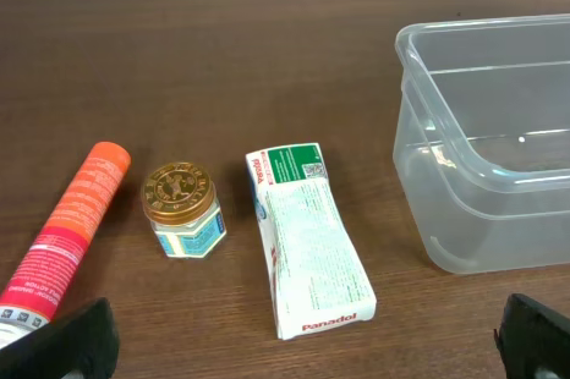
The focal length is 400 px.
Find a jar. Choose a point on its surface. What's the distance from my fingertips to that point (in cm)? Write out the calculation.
Where the fingertips would meet: at (308, 318), depth ~ 9.5 cm
Jar: at (181, 207), depth ~ 21.5 cm
Ahead = object depth - fingertip depth = 21.5 - 9.5 = 12.0 cm
Right of the fingertips ~ -7.0 cm
Down from the fingertips ~ -1.8 cm
Straight-line distance = sqrt(ahead**2 + right**2 + down**2) = sqrt(12.0**2 + (-7.0)**2 + (-1.8)**2) = 14.0 cm
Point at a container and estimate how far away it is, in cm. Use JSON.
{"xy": [548, 152], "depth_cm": 31.2}
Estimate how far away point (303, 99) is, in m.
0.359
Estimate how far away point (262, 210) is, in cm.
24.6
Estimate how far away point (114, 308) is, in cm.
22.9
